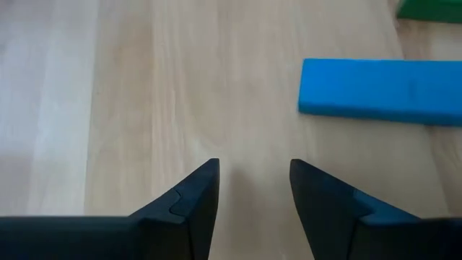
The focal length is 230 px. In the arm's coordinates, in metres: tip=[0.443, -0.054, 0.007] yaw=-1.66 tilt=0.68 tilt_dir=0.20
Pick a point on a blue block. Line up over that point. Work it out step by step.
Blue block: at (375, 91)
Spot straight below the gripper: (257, 176)
Gap right in the picture ≈ 0.055 m
Gap up in the picture ≈ 0.033 m
Picture right, in the arm's axes = (cos(yaw), sin(yaw)) = (cos(-1.66), sin(-1.66)) = (-0.089, -0.996)
Picture up, in the arm's axes = (-sin(yaw), cos(yaw)) = (0.996, -0.089)
Move = gap right × picture right + gap up × picture up = 0.055 × (-0.089, -0.996) + 0.033 × (0.996, -0.089) = (0.028, -0.058) m
Goal = tip + move = (0.443, -0.054) + (0.028, -0.058) = (0.471, -0.112) m
Distance to move = √(0.028² + (-0.058)²) = 0.064 m
Lined up before moving (within 0.02 m)? 0.064 ≥ 0.02, so no
